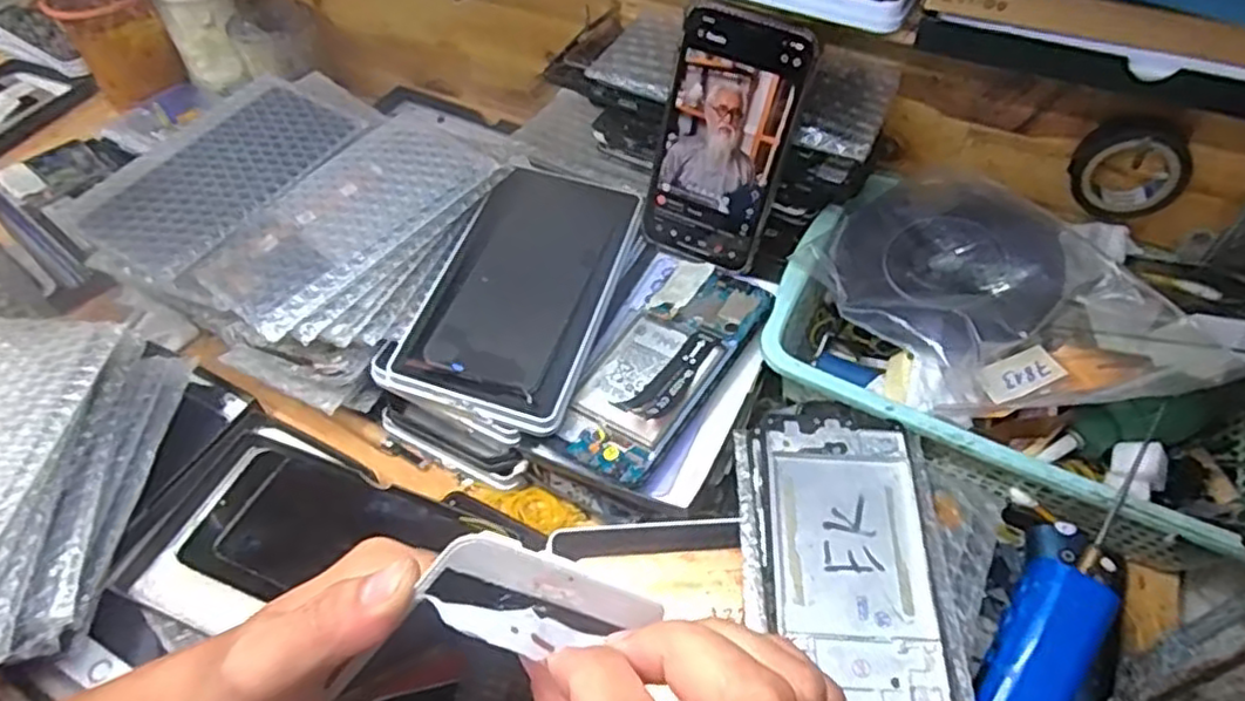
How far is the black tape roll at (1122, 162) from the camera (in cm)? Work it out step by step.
Opposite edges: (1067, 169), (1193, 169)
Physical span ≈ 7.2 cm
Apparent span = 1193 − 1067 = 126 px
Focal length ≈ 750 px
Depth = focal length × physical span ÷ apparent span = 750 × 7.2 ÷ 126 = 42.9 cm
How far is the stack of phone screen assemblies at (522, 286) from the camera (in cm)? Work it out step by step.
Opposite edges: (554, 174), (461, 405)
Physical span ≈ 15.4 cm
Apparent span = √((554 − 461)² + (405 − 174)²) = 249 px
Depth = focal length × physical span ÷ apparent span = 750 × 15.4 ÷ 249 = 46.4 cm
